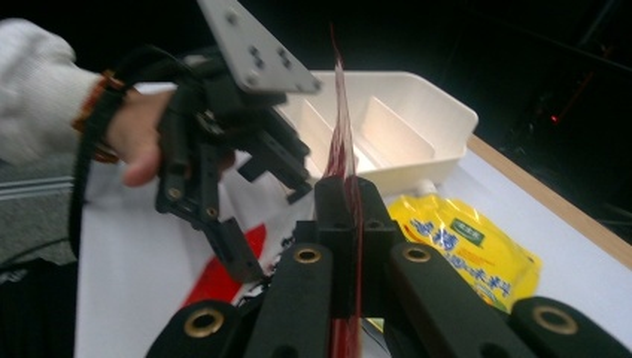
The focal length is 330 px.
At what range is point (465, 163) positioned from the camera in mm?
469

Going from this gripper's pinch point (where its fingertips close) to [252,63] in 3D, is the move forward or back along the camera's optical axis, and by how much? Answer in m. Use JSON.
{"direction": "forward", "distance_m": 0.054}

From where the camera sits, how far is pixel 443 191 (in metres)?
0.402

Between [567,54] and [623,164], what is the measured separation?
0.548 meters

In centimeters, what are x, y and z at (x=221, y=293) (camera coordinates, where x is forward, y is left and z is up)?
(24.0, 7.0, -8.5)

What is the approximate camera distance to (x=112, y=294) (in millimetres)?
226

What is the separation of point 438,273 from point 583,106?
2.044 metres

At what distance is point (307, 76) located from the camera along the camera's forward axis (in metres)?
0.197

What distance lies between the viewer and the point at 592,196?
1527 mm

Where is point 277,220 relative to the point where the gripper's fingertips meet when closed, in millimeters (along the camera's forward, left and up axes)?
(198, 45, -33)

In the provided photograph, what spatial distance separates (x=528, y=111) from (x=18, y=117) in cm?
189.3

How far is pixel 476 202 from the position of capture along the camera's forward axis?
0.399m

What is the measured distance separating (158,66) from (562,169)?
80.28 inches

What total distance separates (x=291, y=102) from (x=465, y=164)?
0.880 ft

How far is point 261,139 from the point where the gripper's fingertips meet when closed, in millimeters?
122

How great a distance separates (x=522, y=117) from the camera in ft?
5.342

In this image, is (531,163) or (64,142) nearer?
(64,142)

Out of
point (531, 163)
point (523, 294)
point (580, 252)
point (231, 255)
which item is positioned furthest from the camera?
point (531, 163)

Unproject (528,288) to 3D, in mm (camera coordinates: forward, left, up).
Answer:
(293, -194, -100)

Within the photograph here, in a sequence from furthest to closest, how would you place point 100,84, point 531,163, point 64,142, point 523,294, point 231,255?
point 531,163 → point 523,294 → point 64,142 → point 100,84 → point 231,255

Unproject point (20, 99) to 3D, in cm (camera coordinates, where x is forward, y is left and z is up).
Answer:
(22.8, 20.9, 5.6)

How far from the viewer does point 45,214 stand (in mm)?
1120

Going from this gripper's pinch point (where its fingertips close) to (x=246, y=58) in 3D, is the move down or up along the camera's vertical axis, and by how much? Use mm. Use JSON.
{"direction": "up", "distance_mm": 67}

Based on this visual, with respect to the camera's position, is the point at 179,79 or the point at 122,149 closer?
the point at 179,79

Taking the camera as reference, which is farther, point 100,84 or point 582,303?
point 582,303

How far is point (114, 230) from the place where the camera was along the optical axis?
0.872 ft
